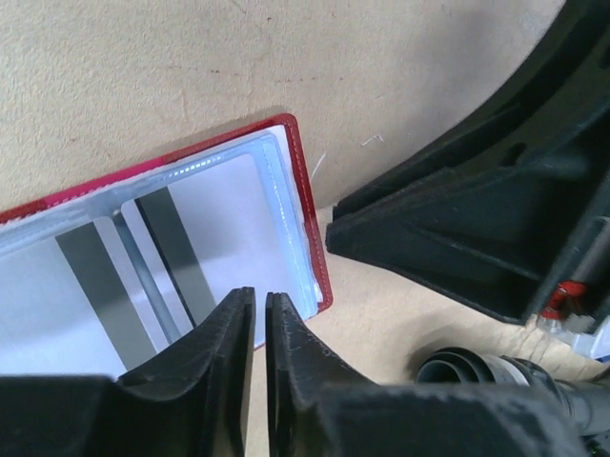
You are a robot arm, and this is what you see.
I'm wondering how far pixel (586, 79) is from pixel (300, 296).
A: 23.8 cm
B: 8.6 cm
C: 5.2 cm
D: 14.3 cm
D
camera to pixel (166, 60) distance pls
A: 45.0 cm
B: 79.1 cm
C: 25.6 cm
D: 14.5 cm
D
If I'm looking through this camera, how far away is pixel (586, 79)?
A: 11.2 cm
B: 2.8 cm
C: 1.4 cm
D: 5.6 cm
A
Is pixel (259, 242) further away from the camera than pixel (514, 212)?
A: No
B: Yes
B
